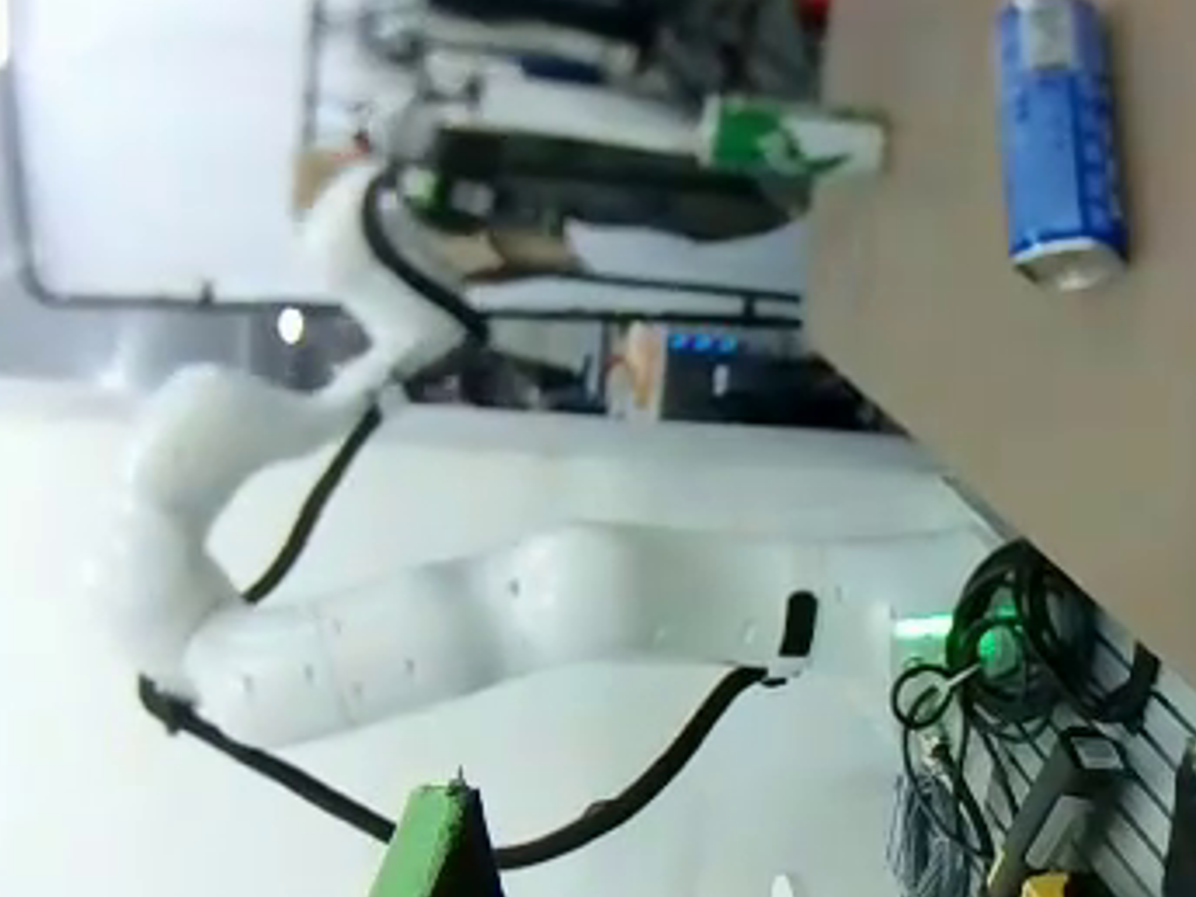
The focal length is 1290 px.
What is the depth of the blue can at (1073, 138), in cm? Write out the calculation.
Physical span ≈ 5.3 cm
Edge pixels: (1001, 145), (1115, 135)
Span in the image = √((1115 - 1001)² + (145 - 135)²) = 114 px
Distance from the camera = focal length × physical span / span in the image = 1290 × 5.3 / 114 = 60.0 cm
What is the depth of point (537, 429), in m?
1.888
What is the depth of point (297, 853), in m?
1.819
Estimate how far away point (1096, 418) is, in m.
0.593
